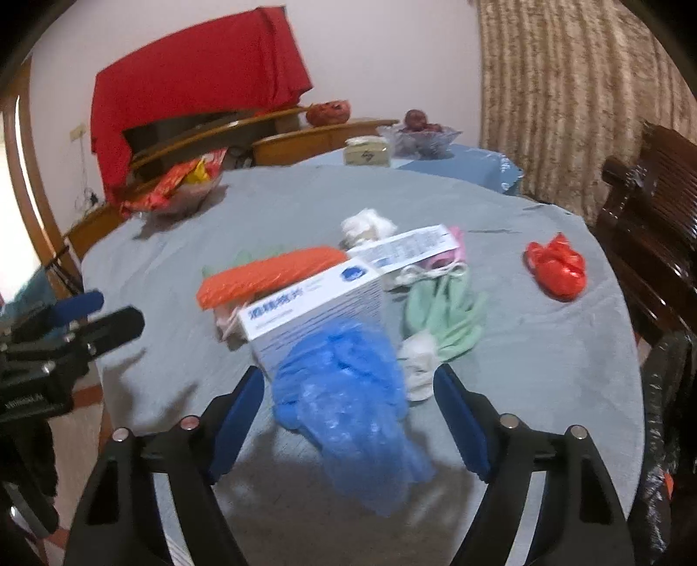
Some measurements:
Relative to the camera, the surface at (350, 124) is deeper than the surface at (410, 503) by 1.11 meters.
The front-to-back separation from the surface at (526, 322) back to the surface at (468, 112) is 1.60 meters.
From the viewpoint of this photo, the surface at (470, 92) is 1.68 meters away.
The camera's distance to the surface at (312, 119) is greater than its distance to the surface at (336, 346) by 1.09 meters.
